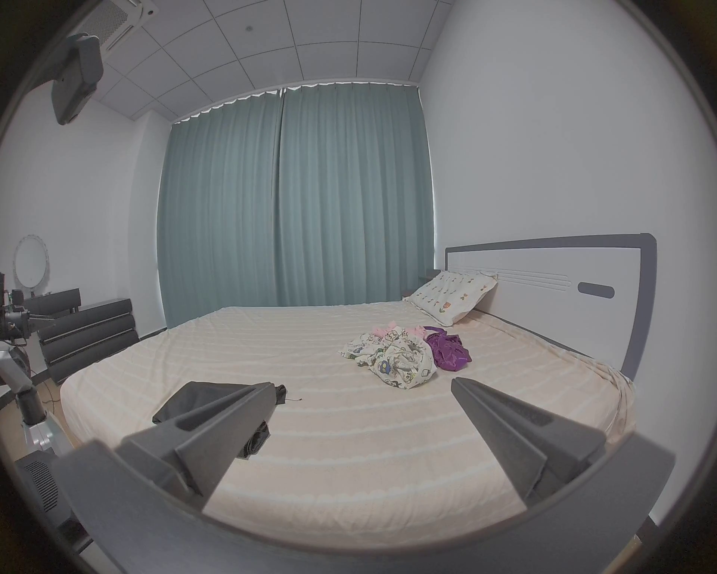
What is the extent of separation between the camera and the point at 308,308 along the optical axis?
154.2cm

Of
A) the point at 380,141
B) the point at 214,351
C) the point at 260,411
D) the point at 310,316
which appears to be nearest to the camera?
the point at 260,411

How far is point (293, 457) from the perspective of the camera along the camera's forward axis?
0.957ft

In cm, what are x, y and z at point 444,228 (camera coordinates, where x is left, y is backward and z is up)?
(-78.9, -163.9, 53.3)

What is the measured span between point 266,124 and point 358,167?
1.200 metres

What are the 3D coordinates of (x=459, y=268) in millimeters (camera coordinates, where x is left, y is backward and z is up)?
(-785, -1388, 149)

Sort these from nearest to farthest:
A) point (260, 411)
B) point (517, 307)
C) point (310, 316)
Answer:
point (260, 411) → point (517, 307) → point (310, 316)

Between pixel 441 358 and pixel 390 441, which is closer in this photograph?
pixel 390 441

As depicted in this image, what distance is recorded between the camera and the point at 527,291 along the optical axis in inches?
29.51

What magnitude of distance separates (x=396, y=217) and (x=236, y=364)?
1.791 metres

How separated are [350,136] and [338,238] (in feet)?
3.676

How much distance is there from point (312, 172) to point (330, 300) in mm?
1313

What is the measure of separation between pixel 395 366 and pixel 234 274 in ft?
6.390

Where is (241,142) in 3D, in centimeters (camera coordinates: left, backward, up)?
(130.2, -164.7, 162.0)

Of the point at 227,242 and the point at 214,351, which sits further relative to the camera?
the point at 227,242

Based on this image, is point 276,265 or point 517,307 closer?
point 517,307

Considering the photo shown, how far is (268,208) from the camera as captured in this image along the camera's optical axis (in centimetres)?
176.9

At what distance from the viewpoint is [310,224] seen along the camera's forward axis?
182.8 cm

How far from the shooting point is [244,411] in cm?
6.1

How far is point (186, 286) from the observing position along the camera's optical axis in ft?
5.967

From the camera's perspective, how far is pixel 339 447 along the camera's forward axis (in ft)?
1.054

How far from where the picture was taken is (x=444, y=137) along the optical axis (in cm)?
137.7

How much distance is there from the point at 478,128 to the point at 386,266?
1415 millimetres
